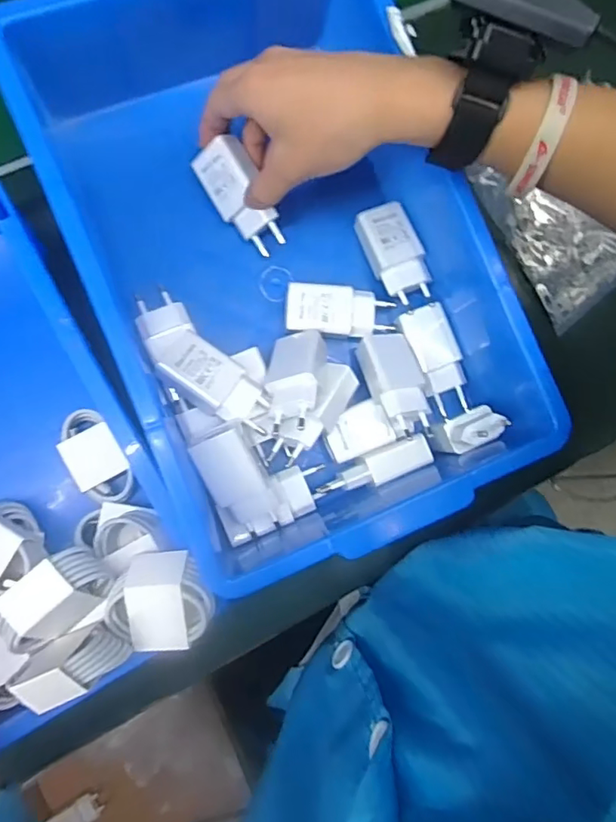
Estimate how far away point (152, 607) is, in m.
0.31
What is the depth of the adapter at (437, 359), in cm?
41.8
